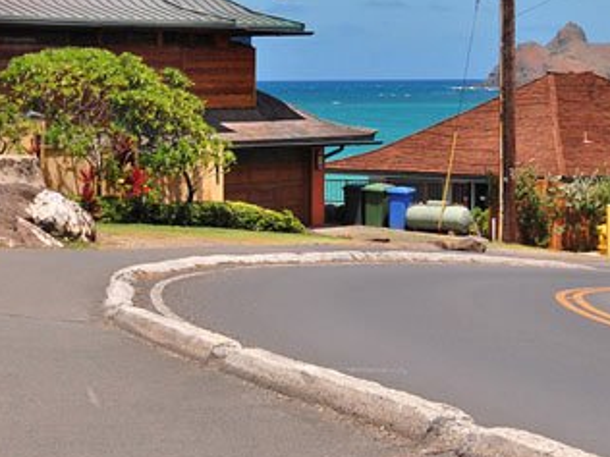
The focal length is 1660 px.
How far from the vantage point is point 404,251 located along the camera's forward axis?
1183 inches

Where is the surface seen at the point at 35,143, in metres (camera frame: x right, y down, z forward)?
(-5.13, -1.63, 32.05)

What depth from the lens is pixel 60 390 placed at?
11.4m

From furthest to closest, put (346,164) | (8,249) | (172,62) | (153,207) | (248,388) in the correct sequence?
1. (346,164)
2. (172,62)
3. (153,207)
4. (8,249)
5. (248,388)

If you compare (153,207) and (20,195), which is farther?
(153,207)

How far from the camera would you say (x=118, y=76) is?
3189cm

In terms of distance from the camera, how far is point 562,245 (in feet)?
131

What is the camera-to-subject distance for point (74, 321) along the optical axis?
1527cm

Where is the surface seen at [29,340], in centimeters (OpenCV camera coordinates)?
(-223, 90, 1376)

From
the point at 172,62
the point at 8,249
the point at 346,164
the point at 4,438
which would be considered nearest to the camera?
the point at 4,438

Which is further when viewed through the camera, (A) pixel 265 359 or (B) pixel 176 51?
(B) pixel 176 51

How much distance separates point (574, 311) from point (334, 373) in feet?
25.6

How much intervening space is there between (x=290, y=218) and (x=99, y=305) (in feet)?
62.3

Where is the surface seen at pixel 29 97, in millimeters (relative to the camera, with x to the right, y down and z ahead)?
(-5183, -2490, 31680)

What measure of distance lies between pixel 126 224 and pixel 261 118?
10.2m

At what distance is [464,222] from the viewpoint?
4328 centimetres

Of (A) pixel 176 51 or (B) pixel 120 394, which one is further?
(A) pixel 176 51

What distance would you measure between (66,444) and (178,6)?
30569 mm

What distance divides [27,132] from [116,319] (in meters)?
16.8

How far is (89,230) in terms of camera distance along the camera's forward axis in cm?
2554

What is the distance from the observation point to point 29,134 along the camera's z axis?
104 ft

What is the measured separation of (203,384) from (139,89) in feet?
69.3

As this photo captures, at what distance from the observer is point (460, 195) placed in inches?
1820
